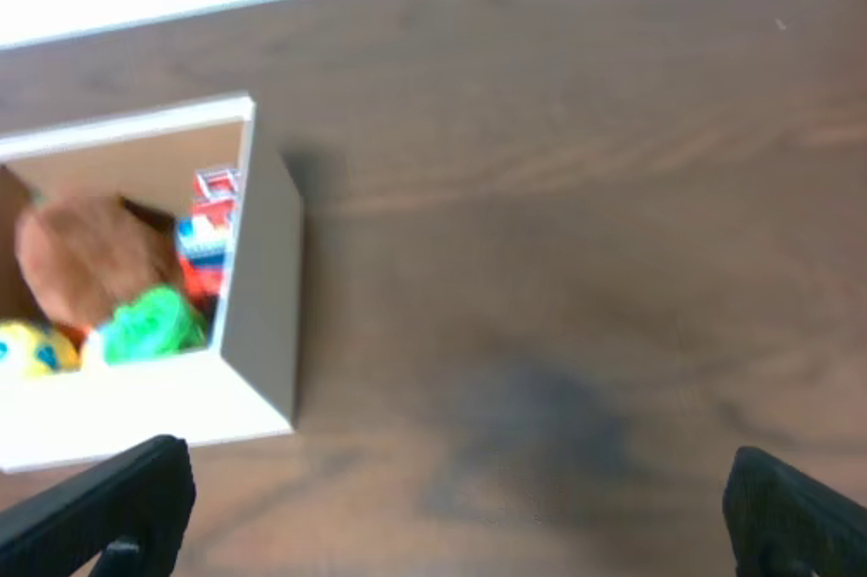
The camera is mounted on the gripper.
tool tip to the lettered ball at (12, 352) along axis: 17.6 centimetres
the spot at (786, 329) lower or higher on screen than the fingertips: Higher
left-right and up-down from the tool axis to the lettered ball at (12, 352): Left by 23.1 centimetres, down by 8.2 centimetres
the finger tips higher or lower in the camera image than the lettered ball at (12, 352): Lower
